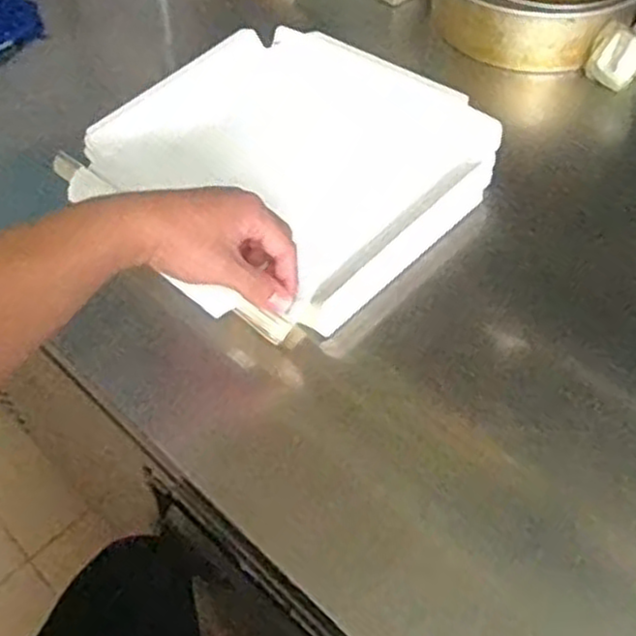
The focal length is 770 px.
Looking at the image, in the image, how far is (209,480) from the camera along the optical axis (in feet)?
2.102

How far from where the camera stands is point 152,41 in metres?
1.292

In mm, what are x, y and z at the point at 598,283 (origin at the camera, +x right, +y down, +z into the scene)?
(322, -46, 874)

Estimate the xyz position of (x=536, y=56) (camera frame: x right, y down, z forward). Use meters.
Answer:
(0.242, -0.291, 0.810)

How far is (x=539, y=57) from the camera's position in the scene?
0.810 metres

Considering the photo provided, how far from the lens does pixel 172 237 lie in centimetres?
52.5

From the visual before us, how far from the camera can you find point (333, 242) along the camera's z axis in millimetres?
653

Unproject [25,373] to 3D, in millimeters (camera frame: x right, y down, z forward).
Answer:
(-507, 84, 1375)

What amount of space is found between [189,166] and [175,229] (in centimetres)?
18.2

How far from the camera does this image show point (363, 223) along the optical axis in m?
0.666

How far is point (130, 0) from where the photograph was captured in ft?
4.041

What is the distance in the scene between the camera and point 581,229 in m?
0.882

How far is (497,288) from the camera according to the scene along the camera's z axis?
3.081 feet
